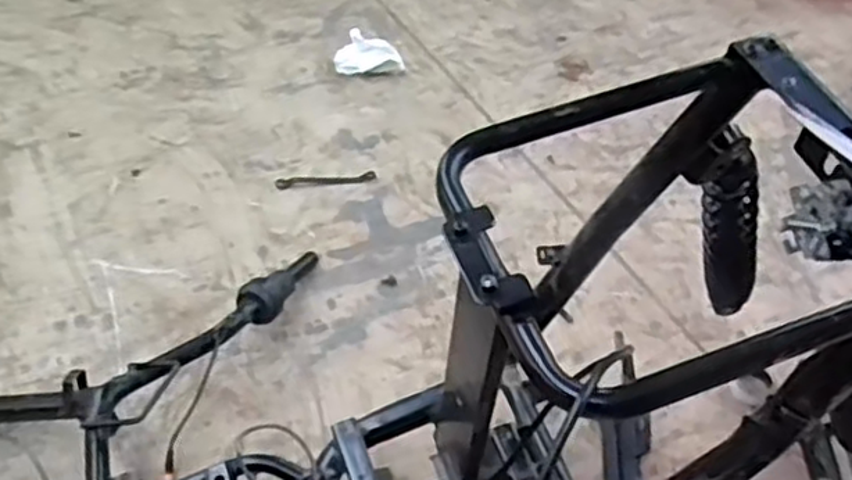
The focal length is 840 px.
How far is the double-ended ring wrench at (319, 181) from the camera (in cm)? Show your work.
Edges: (274, 184), (376, 175)
True size parallel to the image plane ≈ 14.3 cm
Size in the image = sqrt((376 - 274)^2 + (184 - 175)^2) = 102 px
Distance = focal length * true size / size in the image = 840 * 14.3 / 102 = 117.8 cm
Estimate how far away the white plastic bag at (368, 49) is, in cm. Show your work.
Edges: (332, 60), (401, 56)
True size parallel to the image plane ≈ 11.1 cm
Size in the image = sqrt((401 - 332)^2 + (60 - 56)^2) = 69 px
Distance = focal length * true size / size in the image = 840 * 11.1 / 69 = 135.1 cm
